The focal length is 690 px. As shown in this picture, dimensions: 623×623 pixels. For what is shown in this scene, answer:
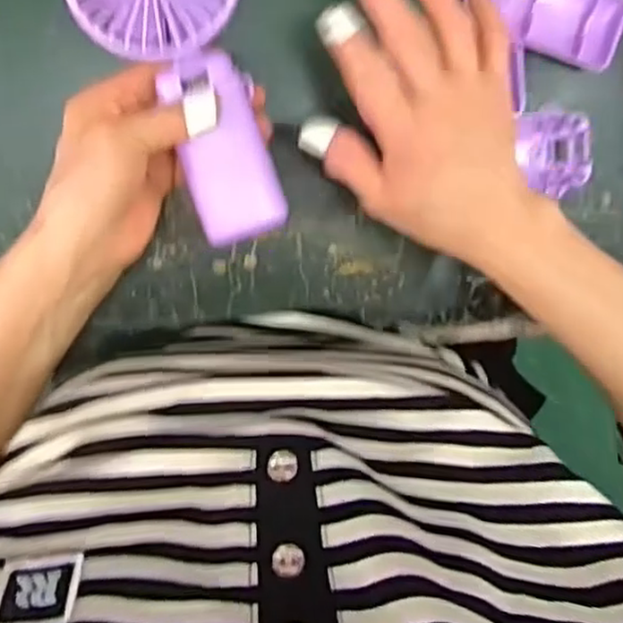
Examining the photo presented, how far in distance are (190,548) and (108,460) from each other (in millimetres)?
57

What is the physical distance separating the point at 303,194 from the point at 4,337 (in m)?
0.185

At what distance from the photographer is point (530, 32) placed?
0.396 metres

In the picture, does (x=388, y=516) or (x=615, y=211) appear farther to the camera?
(x=615, y=211)

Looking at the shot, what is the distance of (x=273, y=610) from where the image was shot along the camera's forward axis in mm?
244

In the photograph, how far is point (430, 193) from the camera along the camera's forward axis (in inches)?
13.08

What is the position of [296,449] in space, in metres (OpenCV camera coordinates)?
(-0.007, 0.055, 0.289)

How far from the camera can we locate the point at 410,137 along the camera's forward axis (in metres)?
0.327

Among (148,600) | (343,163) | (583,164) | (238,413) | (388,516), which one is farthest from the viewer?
(583,164)

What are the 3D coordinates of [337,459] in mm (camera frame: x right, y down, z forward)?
(10, 59, 291)

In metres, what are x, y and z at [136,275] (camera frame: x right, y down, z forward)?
(-0.105, -0.022, 0.409)

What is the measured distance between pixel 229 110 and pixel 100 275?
10.6 cm

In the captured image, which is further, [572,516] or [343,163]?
[343,163]

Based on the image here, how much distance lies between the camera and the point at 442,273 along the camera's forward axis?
43.1cm

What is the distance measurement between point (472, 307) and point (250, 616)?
0.823ft

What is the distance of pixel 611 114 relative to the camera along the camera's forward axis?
43.0 cm

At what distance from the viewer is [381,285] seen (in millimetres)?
430

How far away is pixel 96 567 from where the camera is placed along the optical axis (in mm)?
248

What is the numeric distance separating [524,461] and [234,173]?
0.616ft

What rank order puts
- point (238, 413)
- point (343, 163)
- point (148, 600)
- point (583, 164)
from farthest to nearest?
point (583, 164) → point (343, 163) → point (238, 413) → point (148, 600)

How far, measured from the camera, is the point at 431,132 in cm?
32.6

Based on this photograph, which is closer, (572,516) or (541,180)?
(572,516)
